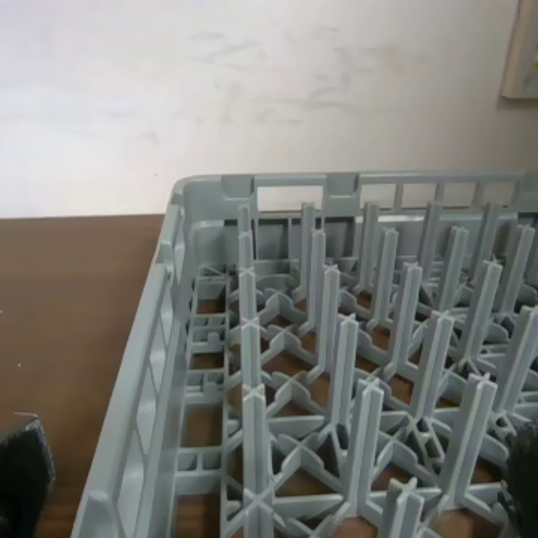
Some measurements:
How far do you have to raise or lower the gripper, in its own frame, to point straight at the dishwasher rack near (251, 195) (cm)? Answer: down by 5.1
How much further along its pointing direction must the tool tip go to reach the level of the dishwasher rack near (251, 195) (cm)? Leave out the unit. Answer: 35.2
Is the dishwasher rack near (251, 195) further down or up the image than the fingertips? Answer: up
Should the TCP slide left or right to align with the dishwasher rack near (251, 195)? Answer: left
